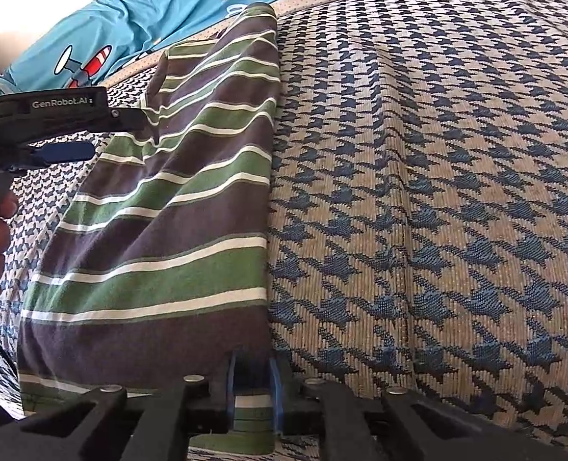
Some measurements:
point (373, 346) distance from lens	14.7 cm
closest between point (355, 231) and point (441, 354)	point (441, 354)
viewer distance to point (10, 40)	67.6 cm
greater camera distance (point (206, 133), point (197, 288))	point (206, 133)
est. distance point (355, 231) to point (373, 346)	5.8 cm
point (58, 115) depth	17.5 cm
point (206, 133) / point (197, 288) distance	13.9 cm
